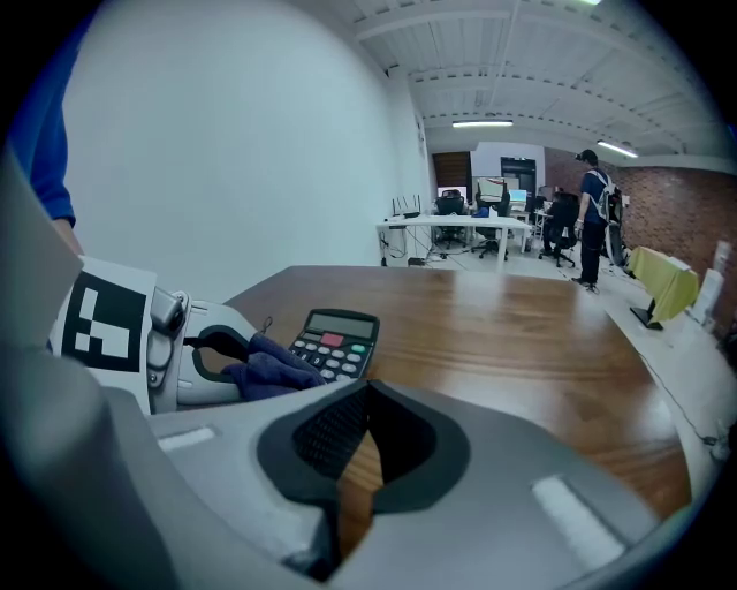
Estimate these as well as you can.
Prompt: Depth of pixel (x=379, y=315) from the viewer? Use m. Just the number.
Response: 0.330

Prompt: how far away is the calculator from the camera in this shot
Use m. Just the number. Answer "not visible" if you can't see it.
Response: 0.228

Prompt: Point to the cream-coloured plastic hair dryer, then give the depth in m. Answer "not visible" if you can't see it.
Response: not visible

